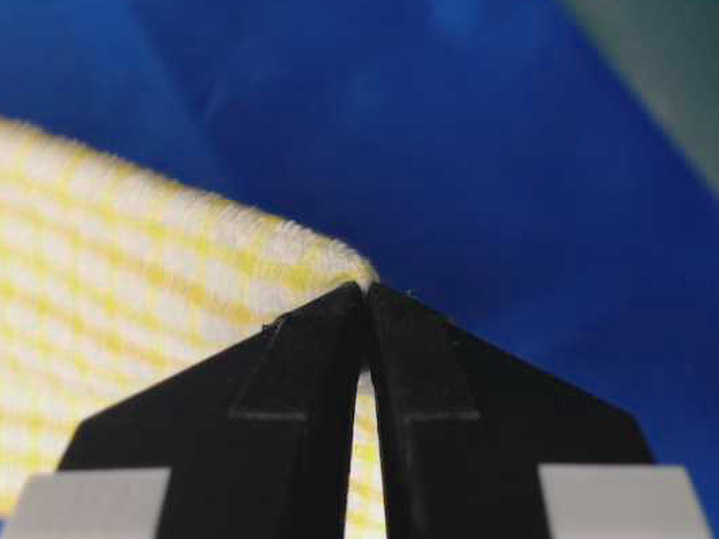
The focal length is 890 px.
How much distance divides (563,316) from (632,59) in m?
0.107

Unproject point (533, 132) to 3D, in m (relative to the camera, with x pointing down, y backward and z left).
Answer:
(-0.051, -0.328, -0.065)

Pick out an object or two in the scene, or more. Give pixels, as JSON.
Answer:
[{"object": "towel", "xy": [109, 306]}]

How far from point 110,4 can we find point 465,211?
16.9cm

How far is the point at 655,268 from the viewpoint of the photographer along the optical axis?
30.6 centimetres

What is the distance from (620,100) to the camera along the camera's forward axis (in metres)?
0.332

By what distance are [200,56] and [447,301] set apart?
13.9cm

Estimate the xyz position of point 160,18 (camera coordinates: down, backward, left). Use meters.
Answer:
(-0.101, -0.357, 0.080)

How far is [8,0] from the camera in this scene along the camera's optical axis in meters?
0.365

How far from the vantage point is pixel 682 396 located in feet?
0.950

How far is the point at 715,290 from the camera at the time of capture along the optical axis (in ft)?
0.991

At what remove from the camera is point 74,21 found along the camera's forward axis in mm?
359

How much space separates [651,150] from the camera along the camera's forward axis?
1.059 feet

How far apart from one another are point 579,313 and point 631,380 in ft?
0.092

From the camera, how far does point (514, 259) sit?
12.23 inches
